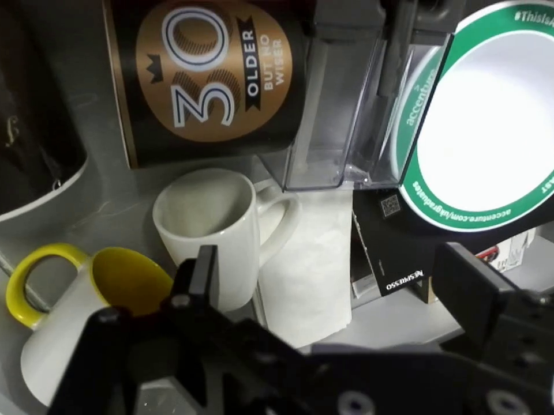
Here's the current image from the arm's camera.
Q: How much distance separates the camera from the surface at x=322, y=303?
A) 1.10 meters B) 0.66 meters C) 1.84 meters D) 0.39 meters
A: D) 0.39 meters
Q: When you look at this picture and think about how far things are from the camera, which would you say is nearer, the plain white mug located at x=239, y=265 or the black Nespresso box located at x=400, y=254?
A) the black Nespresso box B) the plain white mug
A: B) the plain white mug
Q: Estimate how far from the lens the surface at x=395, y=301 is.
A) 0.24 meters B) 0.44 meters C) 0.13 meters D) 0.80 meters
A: B) 0.44 meters
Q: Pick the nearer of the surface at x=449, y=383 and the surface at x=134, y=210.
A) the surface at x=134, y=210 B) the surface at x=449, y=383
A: B) the surface at x=449, y=383
